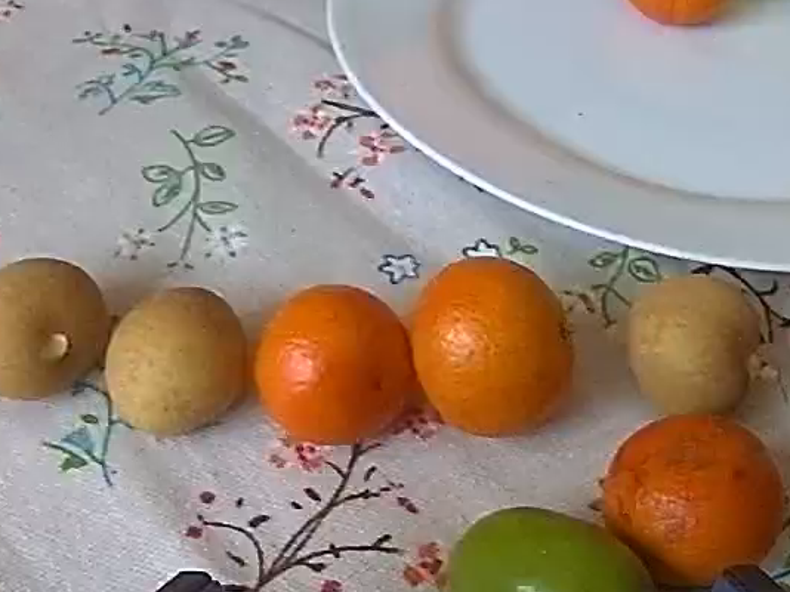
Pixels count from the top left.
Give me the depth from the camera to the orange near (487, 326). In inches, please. The camera is 7.8 inches from the orange near (487, 326).
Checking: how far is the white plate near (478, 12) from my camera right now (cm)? The white plate near (478, 12) sits about 30.9 centimeters away.
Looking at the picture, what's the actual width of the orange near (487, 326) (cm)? I'd say 2.8 centimeters.
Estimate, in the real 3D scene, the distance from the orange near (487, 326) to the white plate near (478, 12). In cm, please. approx 14.4 centimeters
